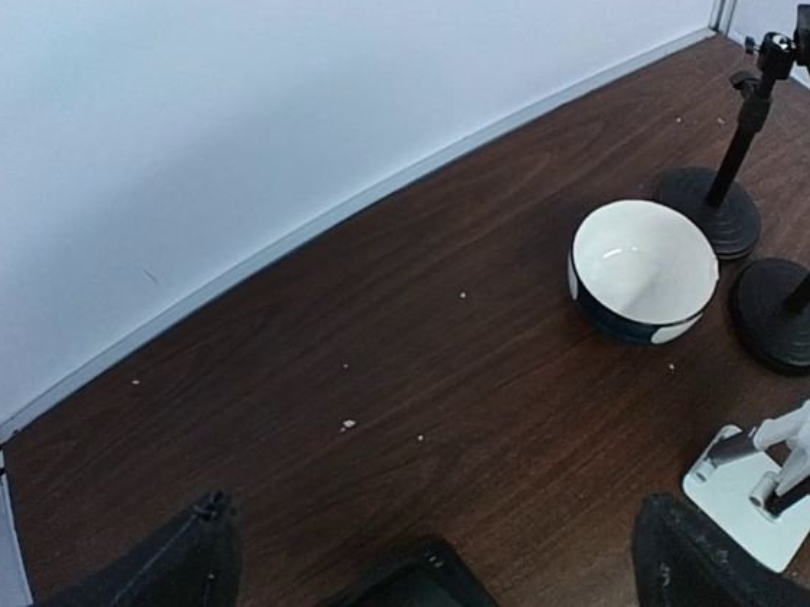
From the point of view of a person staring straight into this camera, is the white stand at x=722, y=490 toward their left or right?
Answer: left
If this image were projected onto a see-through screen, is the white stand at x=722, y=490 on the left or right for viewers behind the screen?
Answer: left
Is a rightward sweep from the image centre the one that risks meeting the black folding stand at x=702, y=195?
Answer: yes
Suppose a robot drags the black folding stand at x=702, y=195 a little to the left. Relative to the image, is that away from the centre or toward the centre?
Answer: toward the centre
